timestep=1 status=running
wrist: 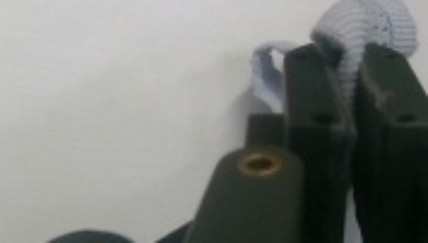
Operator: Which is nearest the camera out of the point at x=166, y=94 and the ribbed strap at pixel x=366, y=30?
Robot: ribbed strap at pixel x=366, y=30
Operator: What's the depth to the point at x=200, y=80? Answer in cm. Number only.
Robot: 30.9
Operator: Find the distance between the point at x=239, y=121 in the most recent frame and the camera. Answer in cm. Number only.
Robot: 29.9
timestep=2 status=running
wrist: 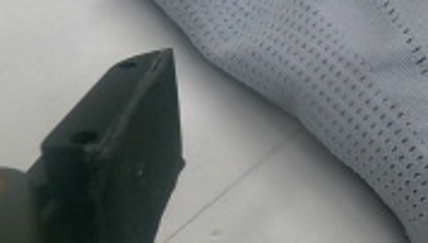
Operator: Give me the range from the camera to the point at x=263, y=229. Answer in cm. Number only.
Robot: 16.9
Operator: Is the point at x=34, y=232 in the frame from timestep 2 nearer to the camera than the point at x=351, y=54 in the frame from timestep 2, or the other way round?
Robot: point at x=34, y=232 in the frame from timestep 2
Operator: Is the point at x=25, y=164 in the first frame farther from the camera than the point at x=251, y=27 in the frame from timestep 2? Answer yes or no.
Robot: yes
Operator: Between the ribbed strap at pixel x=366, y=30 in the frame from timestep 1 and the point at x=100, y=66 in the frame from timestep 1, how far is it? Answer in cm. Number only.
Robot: 19.9
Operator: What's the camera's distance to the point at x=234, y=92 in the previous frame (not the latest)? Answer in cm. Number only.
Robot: 31.1
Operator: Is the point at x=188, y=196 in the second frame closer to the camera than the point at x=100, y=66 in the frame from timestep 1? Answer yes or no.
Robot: yes
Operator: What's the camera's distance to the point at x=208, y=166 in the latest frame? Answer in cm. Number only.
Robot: 17.8
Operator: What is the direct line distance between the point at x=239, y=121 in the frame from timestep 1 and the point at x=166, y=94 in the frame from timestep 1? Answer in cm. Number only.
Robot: 4.2
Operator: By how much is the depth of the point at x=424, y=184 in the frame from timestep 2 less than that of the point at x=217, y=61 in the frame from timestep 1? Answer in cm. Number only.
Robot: 15.8
